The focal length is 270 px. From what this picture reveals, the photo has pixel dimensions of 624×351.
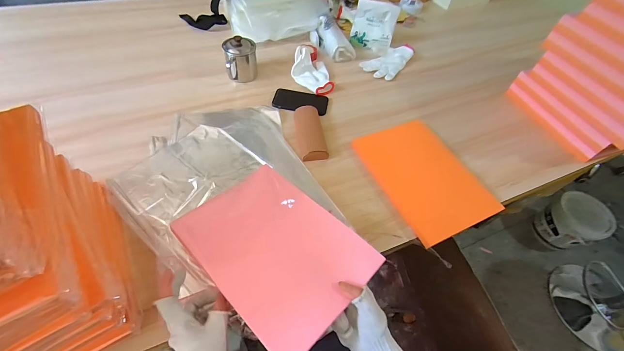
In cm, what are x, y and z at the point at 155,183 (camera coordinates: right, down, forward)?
(-31.7, 1.7, 54.6)

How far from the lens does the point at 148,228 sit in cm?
48.5

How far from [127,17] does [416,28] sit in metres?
1.121

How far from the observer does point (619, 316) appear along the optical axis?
1559mm

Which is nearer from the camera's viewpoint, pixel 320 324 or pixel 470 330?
pixel 320 324

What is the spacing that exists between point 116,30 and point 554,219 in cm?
251.5

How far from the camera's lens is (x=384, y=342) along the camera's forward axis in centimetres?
36.1

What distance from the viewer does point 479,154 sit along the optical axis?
0.760 m

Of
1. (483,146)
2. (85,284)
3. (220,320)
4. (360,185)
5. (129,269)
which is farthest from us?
(483,146)

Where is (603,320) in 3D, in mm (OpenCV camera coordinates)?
(1451, 721, 1336)

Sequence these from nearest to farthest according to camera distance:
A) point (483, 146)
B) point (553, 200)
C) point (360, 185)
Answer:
point (360, 185) < point (483, 146) < point (553, 200)

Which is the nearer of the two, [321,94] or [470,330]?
[321,94]

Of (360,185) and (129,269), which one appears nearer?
(129,269)

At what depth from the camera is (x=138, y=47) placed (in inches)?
33.87

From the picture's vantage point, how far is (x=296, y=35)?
0.973 meters

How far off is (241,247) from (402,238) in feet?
1.018

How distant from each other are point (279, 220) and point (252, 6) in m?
0.788

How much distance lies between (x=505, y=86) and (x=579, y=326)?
1402 millimetres

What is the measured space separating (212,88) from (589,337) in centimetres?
214.1

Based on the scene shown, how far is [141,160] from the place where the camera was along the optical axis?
22.58 inches

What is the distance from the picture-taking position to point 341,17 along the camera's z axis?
1087 millimetres

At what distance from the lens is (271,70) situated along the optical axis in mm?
843

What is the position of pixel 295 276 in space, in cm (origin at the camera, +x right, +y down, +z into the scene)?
(-2.6, 16.3, 43.7)
